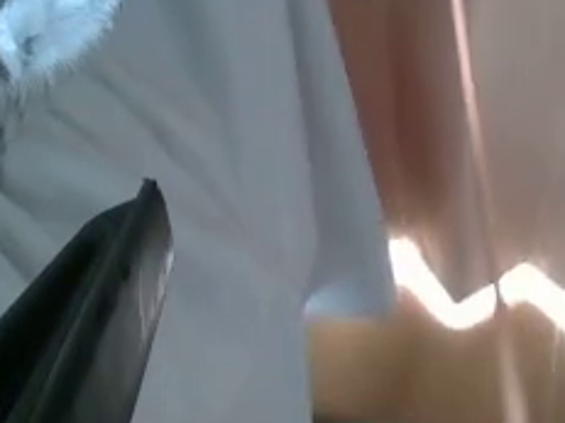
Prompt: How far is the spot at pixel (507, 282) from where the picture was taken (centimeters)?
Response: 106.9 centimeters

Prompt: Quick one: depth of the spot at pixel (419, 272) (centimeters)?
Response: 109.2 centimeters

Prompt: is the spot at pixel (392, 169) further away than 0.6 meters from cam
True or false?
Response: true

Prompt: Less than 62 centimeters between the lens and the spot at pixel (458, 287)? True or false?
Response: false

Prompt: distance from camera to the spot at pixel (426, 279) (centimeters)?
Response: 108.7 centimeters

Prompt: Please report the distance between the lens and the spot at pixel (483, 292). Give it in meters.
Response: 1.068 meters

